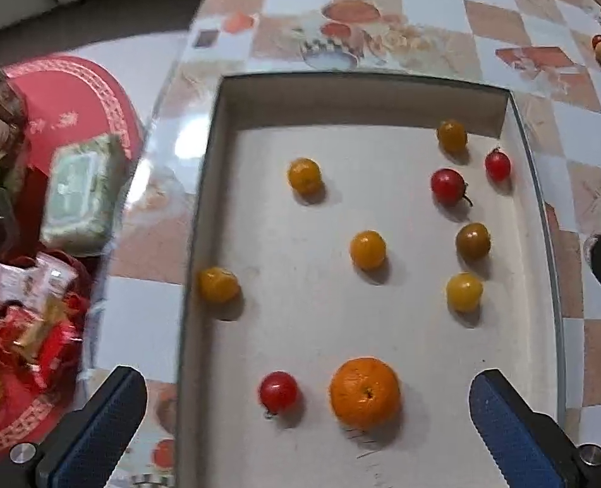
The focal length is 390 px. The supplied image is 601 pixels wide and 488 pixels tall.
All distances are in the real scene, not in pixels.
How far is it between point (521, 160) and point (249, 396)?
0.231 meters

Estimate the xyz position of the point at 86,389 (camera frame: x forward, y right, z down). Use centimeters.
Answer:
(22.1, -14.5, 9.7)

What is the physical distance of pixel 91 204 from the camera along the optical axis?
1.358 feet

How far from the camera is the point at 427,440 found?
0.195 m

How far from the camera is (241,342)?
220mm

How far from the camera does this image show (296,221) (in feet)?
0.801

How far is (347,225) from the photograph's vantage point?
0.241 meters

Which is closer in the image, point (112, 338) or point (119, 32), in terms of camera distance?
point (112, 338)

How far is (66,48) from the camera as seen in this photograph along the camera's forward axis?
109.8 cm

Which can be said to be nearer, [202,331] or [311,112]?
[202,331]

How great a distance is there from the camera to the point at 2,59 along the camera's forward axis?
1.126 m

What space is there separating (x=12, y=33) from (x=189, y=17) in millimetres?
919

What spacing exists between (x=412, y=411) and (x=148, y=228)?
20.6 cm

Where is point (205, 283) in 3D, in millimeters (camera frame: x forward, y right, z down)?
(216, -54, 22)

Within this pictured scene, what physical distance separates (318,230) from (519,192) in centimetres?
14.1

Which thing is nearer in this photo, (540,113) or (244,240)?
(244,240)

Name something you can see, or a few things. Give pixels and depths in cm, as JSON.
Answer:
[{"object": "orange", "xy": [363, 391], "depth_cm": 17.8}, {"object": "whole tray", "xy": [200, 219], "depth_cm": 22.0}]

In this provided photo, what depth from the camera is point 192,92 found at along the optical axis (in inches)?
11.45
